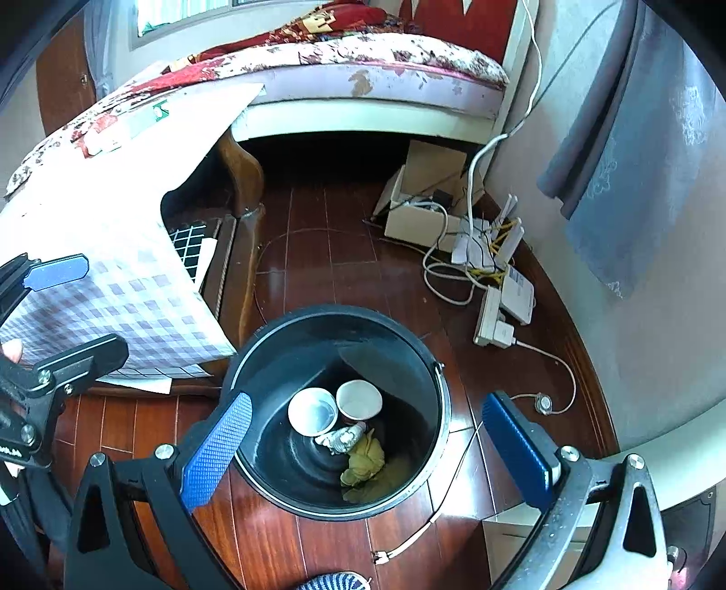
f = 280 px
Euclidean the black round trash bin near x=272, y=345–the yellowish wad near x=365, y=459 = 0.24 m
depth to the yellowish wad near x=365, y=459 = 0.41 m
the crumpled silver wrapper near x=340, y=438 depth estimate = 0.41 m
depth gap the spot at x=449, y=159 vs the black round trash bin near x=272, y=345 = 0.45 m
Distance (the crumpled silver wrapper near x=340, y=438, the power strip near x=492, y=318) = 0.40 m
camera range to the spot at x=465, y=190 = 0.75 m
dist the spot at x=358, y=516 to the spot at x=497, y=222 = 0.87 m
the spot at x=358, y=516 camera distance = 0.20 m
